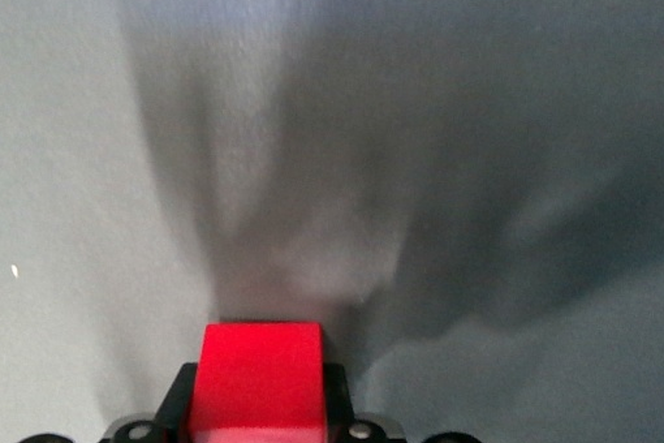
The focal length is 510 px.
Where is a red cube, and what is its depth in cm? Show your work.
Location: (258, 403)
Endpoints: (192, 406), (324, 406)
Apparent span = 324 − 192 = 132 px
Physical span ≈ 3.5 cm
Distance = focal length × physical span / apparent span = 510 × 3.5 / 132 = 13.5 cm
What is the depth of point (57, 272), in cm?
16.2
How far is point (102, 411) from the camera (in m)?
0.21
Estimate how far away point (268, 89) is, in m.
0.12
